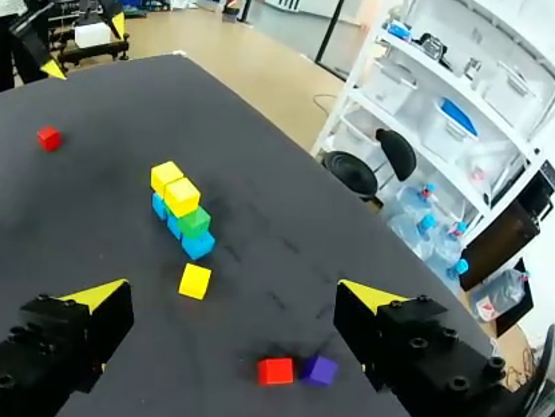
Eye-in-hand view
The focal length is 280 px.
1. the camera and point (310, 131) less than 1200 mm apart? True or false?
False
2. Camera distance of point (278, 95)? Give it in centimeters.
234.0 cm
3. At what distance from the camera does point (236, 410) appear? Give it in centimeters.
25.7 cm
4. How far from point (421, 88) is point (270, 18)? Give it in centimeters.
279.6 cm
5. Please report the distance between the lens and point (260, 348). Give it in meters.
0.317 m
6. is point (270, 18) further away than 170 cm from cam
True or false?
True
